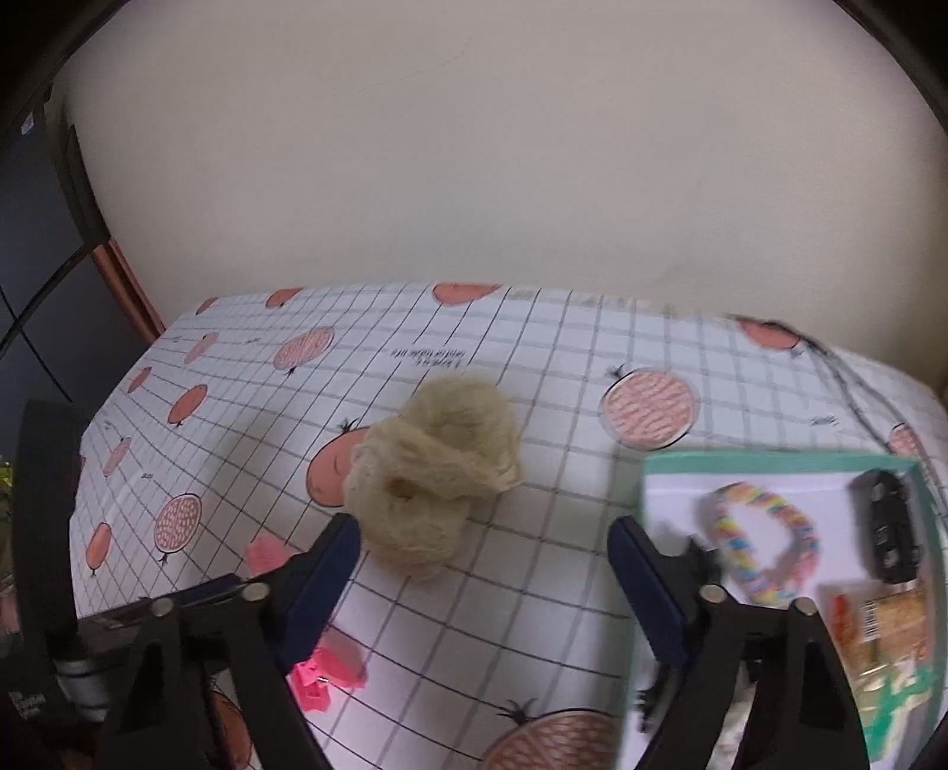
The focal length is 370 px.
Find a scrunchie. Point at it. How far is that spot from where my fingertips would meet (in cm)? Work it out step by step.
Where the fingertips would meet: at (483, 518), depth ≈ 12.9 cm
Scrunchie: at (436, 480), depth ≈ 16.9 cm
Forward = object depth - fingertip depth = 16.9 - 12.9 = 4.0 cm
Right of the fingertips ≈ -2.2 cm
Down from the fingertips ≈ -0.7 cm
Total distance = √(forward² + right² + down²) = √(4.0² + (-2.2)² + (-0.7)²) = 4.6 cm
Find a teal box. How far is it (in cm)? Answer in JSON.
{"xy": [771, 458], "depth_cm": 14.5}
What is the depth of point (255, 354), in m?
0.36
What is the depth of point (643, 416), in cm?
21.1
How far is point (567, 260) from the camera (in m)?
0.34
